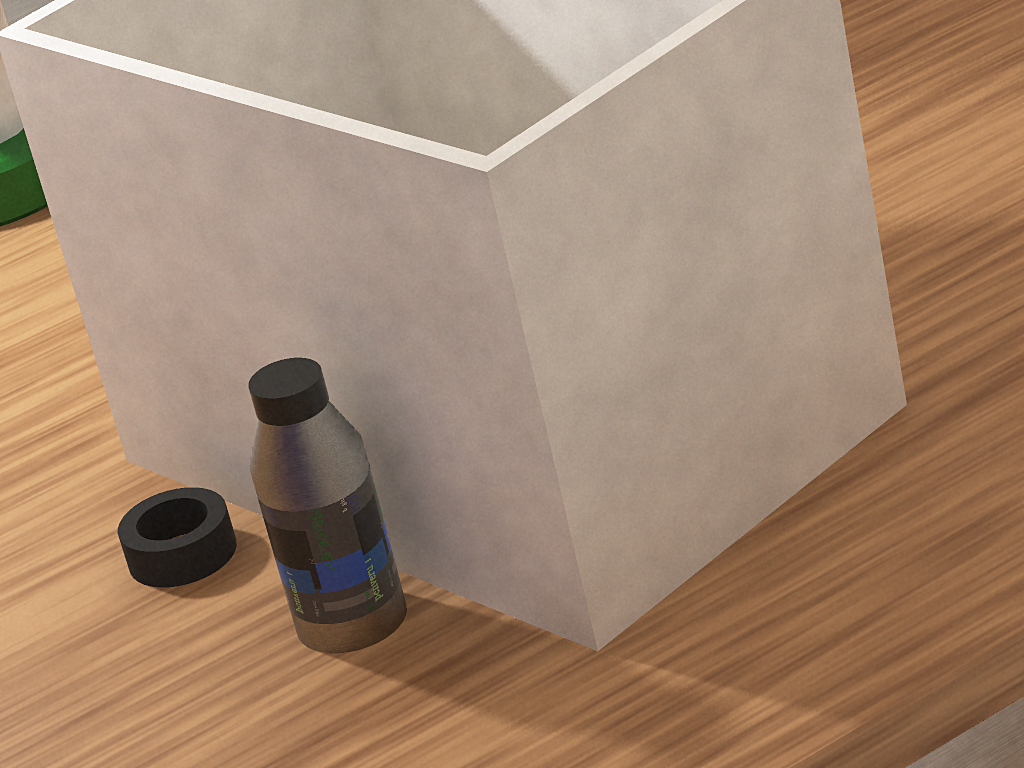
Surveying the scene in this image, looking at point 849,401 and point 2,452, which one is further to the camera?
point 2,452

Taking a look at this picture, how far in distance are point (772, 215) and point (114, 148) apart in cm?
27.9

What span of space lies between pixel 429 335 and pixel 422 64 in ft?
0.913

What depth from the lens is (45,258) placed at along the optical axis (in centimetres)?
173.2

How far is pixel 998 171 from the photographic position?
5.277 ft

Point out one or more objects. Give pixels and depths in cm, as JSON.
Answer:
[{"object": "bottle", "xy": [322, 512], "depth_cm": 134.0}]

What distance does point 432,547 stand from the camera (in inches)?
54.72

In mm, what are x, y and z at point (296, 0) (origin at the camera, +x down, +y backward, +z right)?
(-176, -1535, -99)

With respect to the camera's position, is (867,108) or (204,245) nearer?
(204,245)

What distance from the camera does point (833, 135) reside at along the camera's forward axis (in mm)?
1369

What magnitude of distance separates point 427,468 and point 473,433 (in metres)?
0.044

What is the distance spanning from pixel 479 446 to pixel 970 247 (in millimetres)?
331

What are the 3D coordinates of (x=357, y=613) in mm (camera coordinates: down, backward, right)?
(94, -1366, -63)

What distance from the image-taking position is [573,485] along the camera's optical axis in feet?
4.284

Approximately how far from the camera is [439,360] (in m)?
1.315

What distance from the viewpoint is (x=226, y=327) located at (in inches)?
55.81

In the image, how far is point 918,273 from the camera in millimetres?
1542

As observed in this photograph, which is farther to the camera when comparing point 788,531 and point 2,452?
point 2,452
